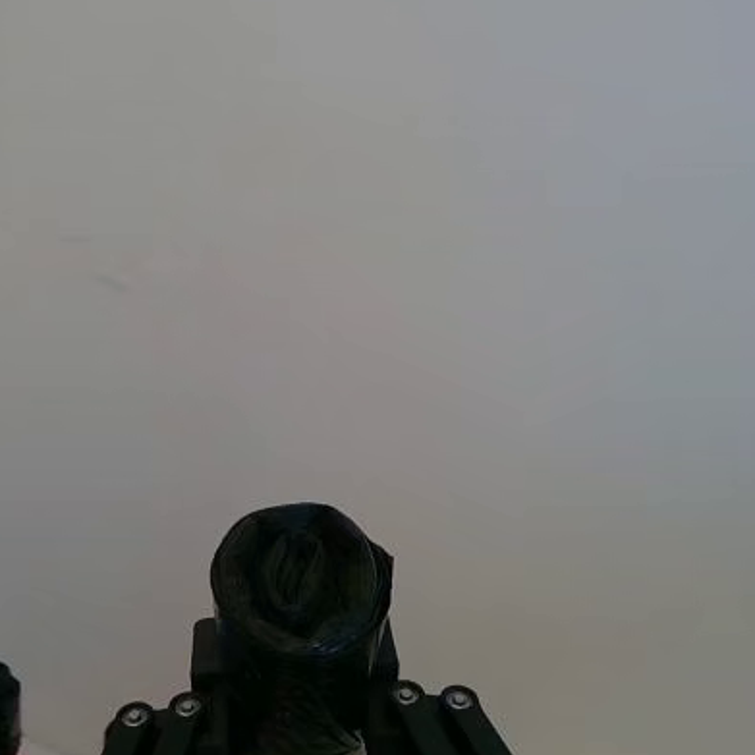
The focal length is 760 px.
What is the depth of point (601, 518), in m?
0.40
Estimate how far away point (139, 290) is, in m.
0.48
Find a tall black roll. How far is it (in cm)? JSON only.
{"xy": [300, 576], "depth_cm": 14.5}
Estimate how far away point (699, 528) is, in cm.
37.8
